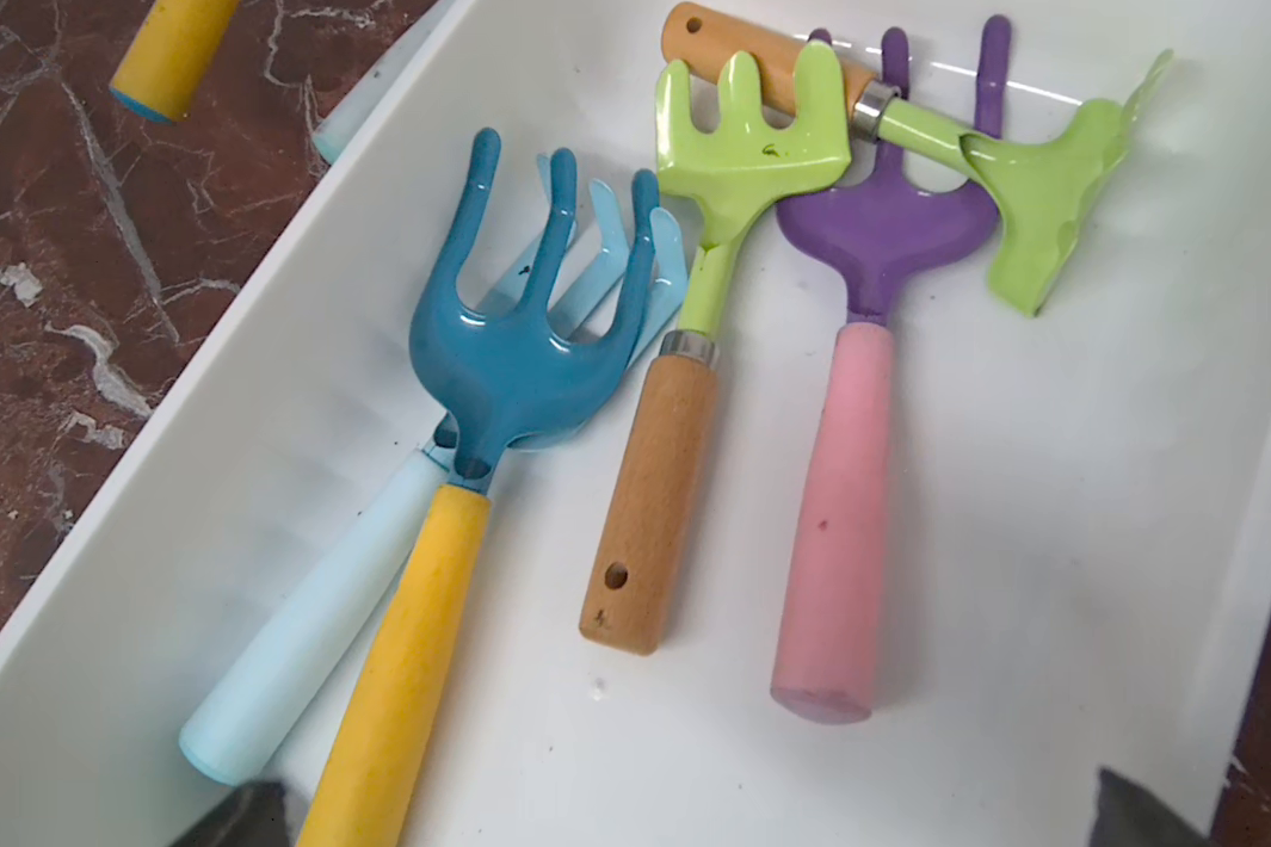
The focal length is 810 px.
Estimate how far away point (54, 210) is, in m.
0.388
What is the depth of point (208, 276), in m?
0.343
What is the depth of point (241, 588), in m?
0.254
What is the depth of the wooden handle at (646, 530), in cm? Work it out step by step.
Actual size ≈ 7.9 cm
Opposite edges: (615, 646), (693, 358)
Size in pixels = sqrt((693 - 615)^2 + (646 - 358)^2) = 298 px
Distance from the camera = focal length * actual size / size in pixels = 810 * 7.9 / 298 = 21.5 cm
